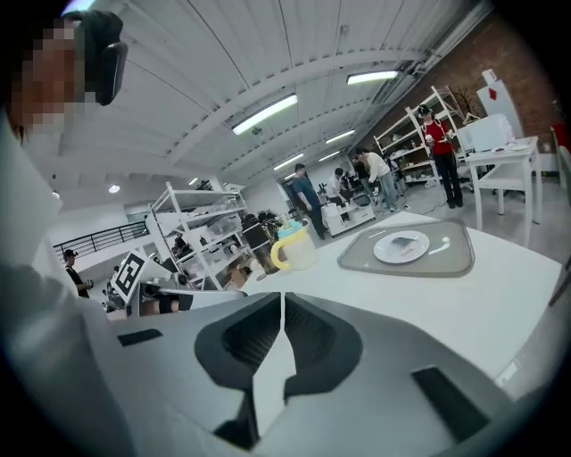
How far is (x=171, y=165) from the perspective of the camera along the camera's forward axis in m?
2.426

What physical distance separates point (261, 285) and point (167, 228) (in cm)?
254.1

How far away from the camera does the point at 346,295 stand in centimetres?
25.8

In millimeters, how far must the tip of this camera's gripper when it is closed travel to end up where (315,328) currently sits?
47

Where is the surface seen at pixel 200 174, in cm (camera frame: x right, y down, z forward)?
(-240.2, -145.6, 330.1)

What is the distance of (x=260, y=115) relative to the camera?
2.084 metres

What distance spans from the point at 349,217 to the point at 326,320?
319.1 centimetres

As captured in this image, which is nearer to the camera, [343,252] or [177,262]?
[343,252]

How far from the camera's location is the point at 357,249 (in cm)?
42.7

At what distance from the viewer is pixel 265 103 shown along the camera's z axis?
6.718 ft

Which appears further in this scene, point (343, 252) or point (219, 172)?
point (219, 172)

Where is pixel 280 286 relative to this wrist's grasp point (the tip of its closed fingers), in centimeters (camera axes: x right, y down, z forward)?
(-0.9, 14.7, 31.3)

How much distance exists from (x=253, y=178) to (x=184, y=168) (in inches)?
115.58

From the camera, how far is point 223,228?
2.811 meters

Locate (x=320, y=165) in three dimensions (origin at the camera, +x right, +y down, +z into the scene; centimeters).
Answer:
(149.0, -255.2, 530.7)

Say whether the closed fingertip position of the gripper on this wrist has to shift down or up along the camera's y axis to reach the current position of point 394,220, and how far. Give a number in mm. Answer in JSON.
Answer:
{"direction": "up", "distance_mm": 75}

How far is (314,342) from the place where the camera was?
67 mm

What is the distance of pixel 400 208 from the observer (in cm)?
240.0

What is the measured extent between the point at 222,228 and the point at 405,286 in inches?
120.51

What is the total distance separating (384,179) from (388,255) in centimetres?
310.9

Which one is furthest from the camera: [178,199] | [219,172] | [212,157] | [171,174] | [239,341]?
[219,172]

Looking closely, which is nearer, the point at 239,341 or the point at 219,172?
the point at 239,341

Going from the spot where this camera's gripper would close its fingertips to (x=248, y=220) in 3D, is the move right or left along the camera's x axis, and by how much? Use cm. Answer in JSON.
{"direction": "left", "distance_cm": 16.1}

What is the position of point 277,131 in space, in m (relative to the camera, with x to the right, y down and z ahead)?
(-0.207, -2.616, 3.285)

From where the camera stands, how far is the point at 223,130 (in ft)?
7.857

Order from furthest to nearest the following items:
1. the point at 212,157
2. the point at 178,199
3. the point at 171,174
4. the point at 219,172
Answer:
the point at 219,172
the point at 212,157
the point at 171,174
the point at 178,199

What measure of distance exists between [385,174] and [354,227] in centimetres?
139.2
